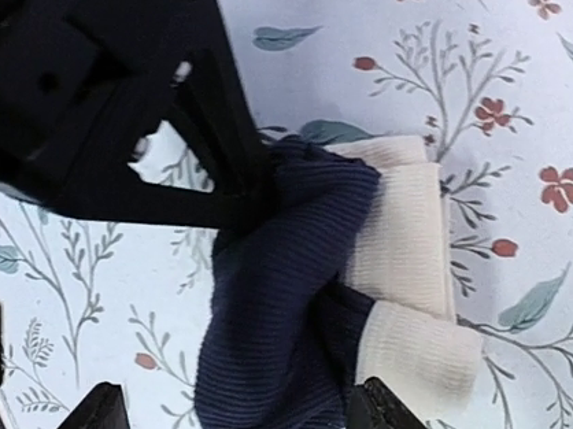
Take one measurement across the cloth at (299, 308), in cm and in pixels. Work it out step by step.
Real span ≈ 4.6 cm
Edges: (212, 297), (366, 318)
Span in the image = √((366 - 212)² + (318 - 297)²) = 155 px
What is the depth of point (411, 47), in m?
0.159
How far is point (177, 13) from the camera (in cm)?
7.2
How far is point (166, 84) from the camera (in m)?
0.103
